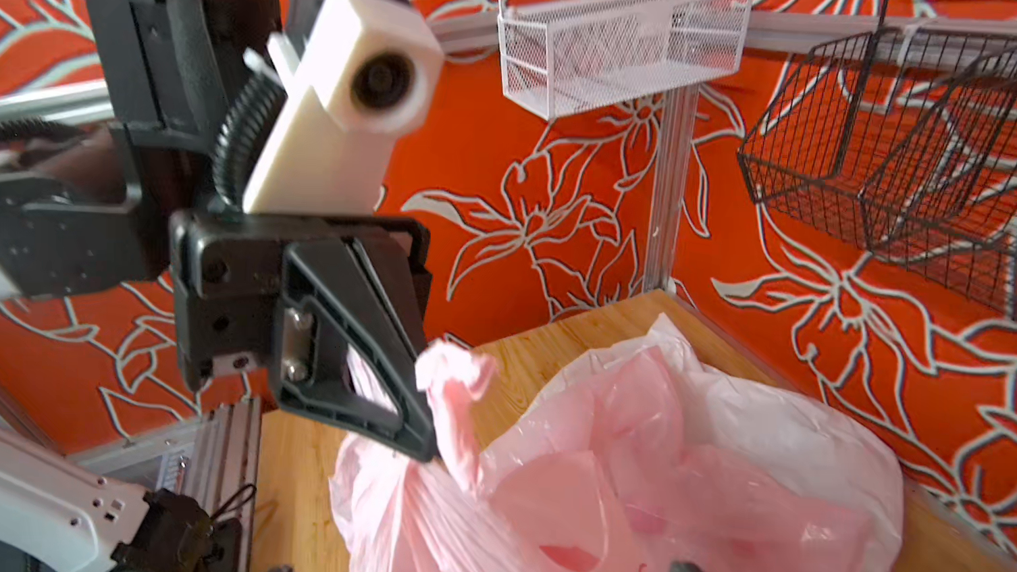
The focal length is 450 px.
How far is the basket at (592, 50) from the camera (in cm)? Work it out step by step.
Real size ~ 27.9 cm
Opposite edges: (500, 48), (749, 13)
Apparent size = sqrt((749 - 500)**2 + (48 - 13)**2) = 251 px
Distance = focal length * real size / apparent size = 450 * 27.9 / 251 = 50.0 cm
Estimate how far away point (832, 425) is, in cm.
50.2
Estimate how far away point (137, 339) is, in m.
0.629
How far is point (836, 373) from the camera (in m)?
0.584
